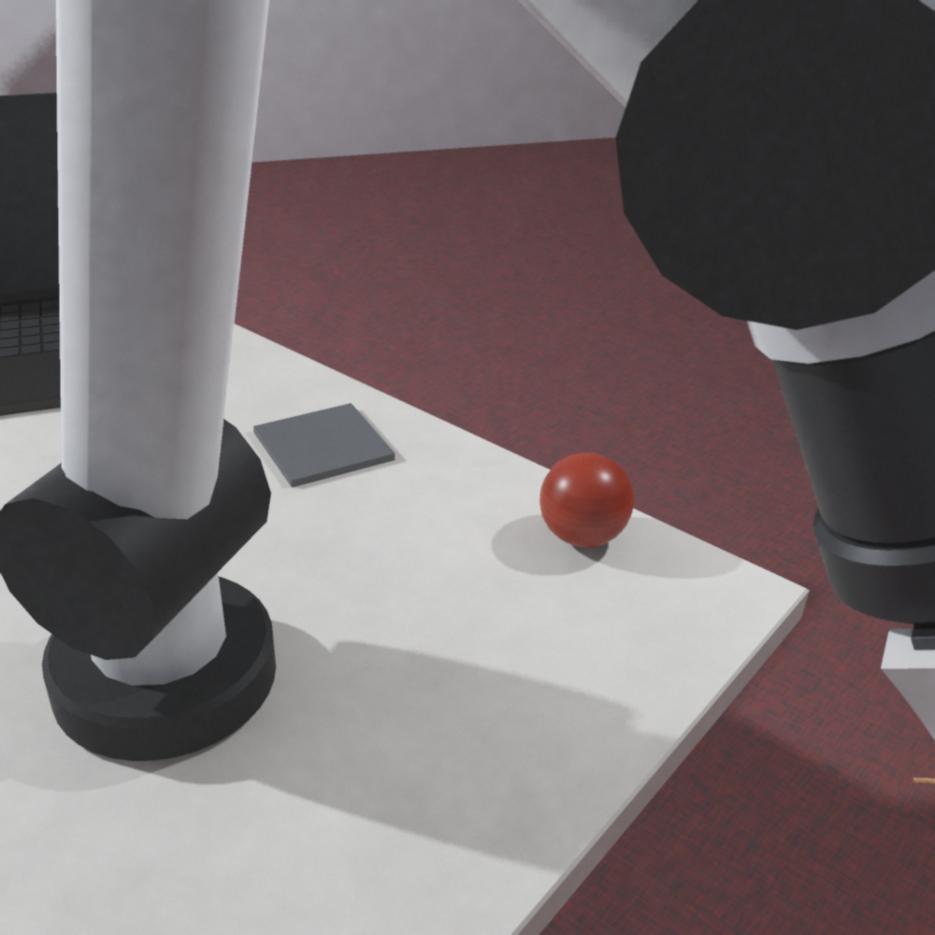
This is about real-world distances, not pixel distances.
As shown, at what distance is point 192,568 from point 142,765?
0.13 metres

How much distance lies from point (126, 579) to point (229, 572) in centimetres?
21.8

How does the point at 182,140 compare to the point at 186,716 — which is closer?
the point at 182,140

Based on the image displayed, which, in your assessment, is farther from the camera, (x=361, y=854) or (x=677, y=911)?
(x=677, y=911)

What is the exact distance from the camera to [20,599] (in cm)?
56.0

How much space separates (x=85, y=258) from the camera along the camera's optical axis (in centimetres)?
43.8

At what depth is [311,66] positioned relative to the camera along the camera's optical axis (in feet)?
12.92

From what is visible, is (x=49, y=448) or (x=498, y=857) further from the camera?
(x=49, y=448)

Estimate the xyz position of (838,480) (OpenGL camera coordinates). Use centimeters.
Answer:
(13.1, -0.4, -36.7)

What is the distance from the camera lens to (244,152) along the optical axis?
0.43 meters

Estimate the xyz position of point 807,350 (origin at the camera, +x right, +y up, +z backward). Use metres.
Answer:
(0.112, 0.038, -0.341)

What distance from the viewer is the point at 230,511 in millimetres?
570

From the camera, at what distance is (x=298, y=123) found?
4.04m

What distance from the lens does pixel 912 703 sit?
38.2 cm

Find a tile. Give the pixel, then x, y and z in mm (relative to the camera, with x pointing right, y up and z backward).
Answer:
(323, 444), at (-120, 19, -859)

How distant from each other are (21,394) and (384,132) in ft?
11.51

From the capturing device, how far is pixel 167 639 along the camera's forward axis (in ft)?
1.90

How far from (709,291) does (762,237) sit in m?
0.02
